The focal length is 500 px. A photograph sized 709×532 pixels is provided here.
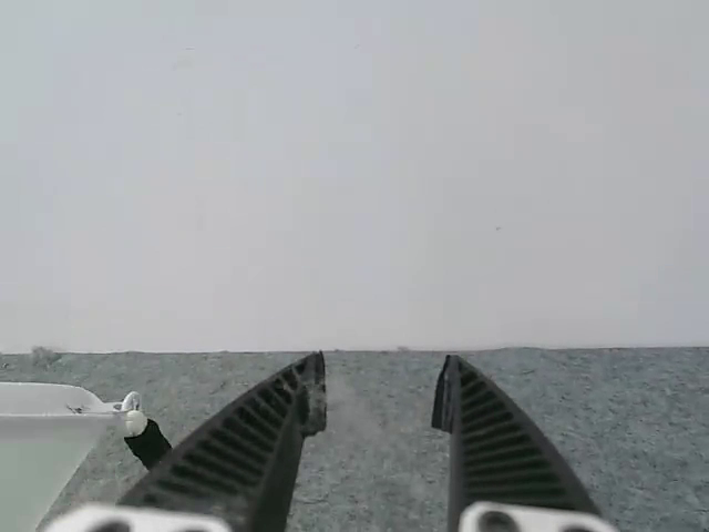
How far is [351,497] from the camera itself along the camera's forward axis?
34.7 cm

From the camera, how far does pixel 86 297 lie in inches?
20.50

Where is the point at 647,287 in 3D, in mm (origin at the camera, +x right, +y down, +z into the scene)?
(255, 19, 454)

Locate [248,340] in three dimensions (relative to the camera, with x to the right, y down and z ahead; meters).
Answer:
(-0.122, 0.078, 0.524)

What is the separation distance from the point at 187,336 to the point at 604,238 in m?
0.418

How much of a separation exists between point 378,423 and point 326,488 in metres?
0.071

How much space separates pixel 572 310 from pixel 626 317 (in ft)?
0.163

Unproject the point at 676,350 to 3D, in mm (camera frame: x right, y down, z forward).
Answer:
(280, 76, 451)

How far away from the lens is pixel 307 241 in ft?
1.553

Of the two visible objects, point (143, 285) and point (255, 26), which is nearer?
point (255, 26)

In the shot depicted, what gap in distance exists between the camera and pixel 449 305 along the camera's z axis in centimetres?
48.4

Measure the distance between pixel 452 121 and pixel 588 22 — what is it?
118 mm

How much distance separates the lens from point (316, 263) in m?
0.482

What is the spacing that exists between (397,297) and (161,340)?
0.258 metres

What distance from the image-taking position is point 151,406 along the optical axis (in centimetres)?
45.2

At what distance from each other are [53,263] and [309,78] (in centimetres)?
32.4

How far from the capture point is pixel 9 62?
42.4 centimetres

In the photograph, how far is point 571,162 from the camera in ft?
1.353

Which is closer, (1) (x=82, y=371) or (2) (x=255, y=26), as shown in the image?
(2) (x=255, y=26)

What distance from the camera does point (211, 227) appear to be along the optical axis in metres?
0.476
